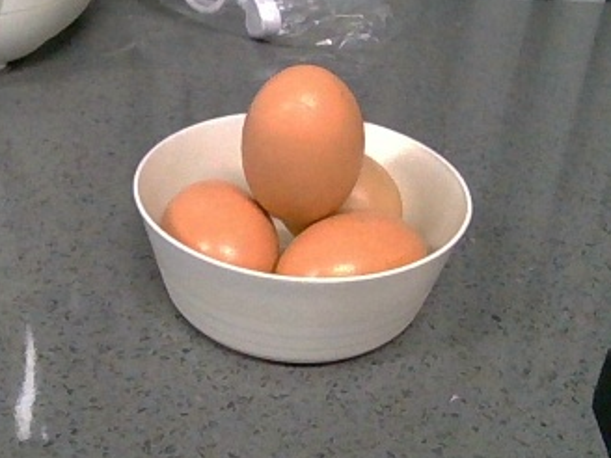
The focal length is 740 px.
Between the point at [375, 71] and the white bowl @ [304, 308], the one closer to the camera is the white bowl @ [304, 308].
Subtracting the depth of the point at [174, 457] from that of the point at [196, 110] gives 21 cm.
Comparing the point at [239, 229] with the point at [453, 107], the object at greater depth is the point at [453, 107].
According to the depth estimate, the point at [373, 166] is 30 cm from the camera.
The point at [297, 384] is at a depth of 25 cm.
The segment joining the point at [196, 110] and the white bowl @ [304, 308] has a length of 24 cm.
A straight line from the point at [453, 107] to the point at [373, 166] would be 19 cm long.
